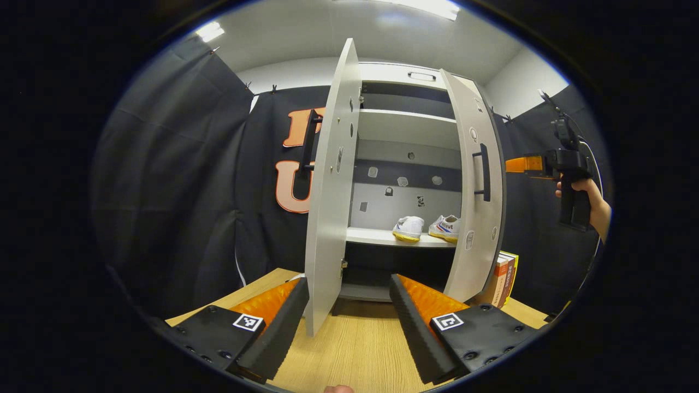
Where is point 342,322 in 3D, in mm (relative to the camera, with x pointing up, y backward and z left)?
(-454, -434, 21)

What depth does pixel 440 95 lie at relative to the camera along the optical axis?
49.1 centimetres

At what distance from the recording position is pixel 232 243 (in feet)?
2.740

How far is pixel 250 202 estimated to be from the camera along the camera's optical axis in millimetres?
925

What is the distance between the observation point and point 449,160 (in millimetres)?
702

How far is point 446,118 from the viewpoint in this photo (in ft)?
1.526

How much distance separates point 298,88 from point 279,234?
1104mm

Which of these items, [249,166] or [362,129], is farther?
[249,166]

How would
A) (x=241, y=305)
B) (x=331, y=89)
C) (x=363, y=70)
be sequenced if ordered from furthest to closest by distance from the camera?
(x=363, y=70) > (x=331, y=89) > (x=241, y=305)

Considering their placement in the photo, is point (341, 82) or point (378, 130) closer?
point (341, 82)

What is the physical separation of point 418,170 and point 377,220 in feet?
1.022

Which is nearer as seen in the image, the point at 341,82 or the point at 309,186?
the point at 341,82

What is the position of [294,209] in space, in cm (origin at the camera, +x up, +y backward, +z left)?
(-6.6, -91.0, 29.1)

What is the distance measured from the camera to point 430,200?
0.713 m

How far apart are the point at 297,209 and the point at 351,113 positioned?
670 mm

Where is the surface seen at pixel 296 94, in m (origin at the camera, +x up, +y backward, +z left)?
(0.794, -0.939, 0.346)

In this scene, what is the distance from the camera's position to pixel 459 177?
2.272 ft

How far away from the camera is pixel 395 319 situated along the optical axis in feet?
1.478

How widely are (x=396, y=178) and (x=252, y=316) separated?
2.431ft

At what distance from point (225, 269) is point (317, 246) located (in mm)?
941

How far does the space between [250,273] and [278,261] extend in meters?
0.229

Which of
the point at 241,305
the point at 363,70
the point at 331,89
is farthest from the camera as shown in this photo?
the point at 363,70

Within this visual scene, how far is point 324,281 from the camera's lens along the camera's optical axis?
0.910 ft
